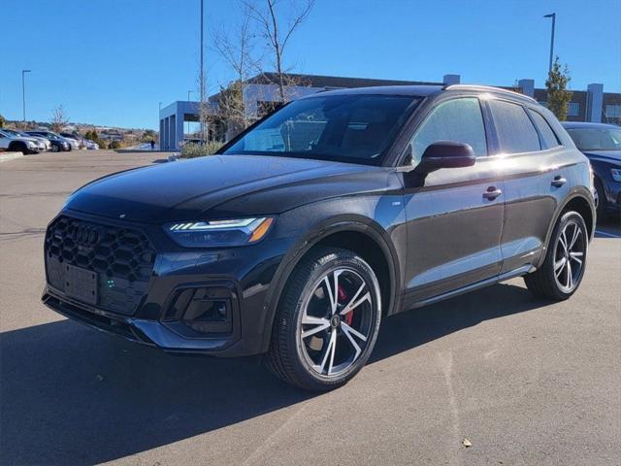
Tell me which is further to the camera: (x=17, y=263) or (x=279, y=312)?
(x=17, y=263)

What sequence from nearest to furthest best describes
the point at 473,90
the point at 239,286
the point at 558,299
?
the point at 239,286, the point at 473,90, the point at 558,299

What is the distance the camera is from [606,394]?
12.3ft

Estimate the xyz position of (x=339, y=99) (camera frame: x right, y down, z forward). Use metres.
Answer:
(0.22, -1.03, 4.79)

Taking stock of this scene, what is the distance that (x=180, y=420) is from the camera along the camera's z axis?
10.8ft

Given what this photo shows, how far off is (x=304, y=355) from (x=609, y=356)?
2.38 metres

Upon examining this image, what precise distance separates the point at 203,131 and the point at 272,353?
25550 millimetres

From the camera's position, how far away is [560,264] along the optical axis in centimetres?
560

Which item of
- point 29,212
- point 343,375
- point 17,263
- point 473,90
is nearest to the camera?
point 343,375

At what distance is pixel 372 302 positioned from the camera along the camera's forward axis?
3770mm

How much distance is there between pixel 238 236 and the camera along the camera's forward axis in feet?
10.2

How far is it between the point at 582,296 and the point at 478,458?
11.7 feet

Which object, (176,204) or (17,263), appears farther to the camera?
(17,263)

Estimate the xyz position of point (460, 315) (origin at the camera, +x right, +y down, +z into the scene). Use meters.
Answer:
(1.29, 0.70, 5.30)

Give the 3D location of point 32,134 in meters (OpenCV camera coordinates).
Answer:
(-22.09, -7.83, 49.16)

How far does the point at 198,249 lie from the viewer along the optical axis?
10.1ft

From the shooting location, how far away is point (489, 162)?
182 inches

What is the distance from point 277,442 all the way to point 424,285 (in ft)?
5.02

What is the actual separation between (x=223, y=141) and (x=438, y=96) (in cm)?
2474

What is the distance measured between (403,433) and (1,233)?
720 centimetres

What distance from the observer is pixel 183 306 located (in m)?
3.10

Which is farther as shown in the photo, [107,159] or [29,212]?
[107,159]

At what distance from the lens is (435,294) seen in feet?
13.8
